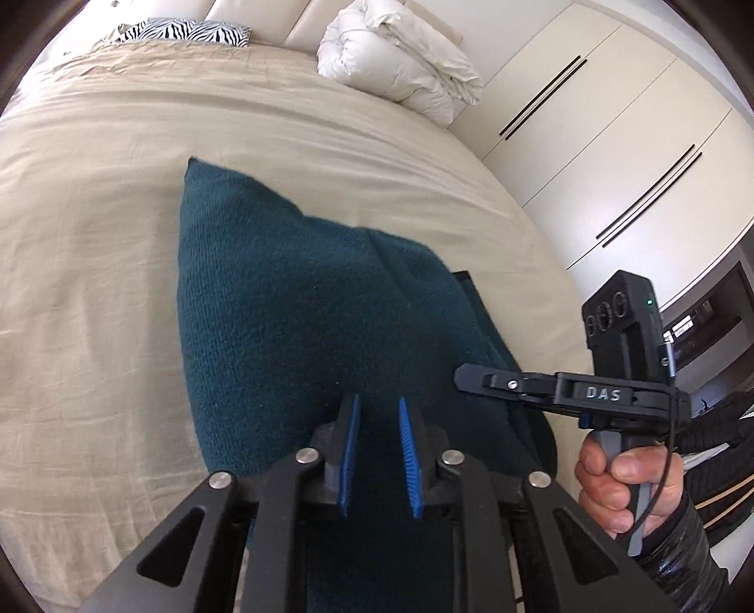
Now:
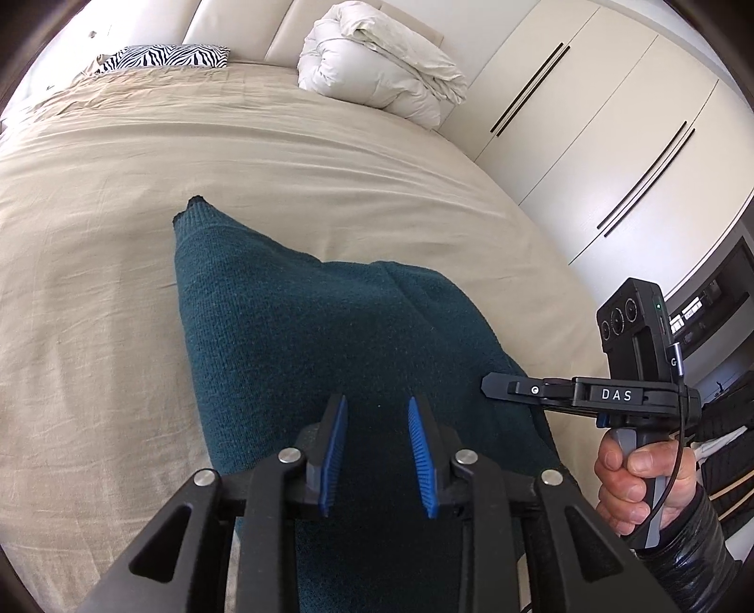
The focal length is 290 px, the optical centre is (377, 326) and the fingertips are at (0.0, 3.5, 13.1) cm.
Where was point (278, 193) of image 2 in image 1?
[306, 170]
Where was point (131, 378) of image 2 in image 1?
[168, 327]
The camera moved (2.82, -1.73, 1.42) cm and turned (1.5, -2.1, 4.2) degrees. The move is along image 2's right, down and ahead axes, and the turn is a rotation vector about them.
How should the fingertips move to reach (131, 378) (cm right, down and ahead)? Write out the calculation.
Same point in image 1: (168, 327)
Lens distortion: too large to triangulate
Depth ≈ 11.9 cm
Right of the camera ≈ -14.1 cm
Down from the camera ≈ 3.0 cm
From the fingertips = (right, down, depth) - fingertips = (-14.1, 3.0, 11.9) - (0.0, 3.5, 13.1) = (-14.1, -0.5, -1.2) cm
Is that point where the fingertips would close? no
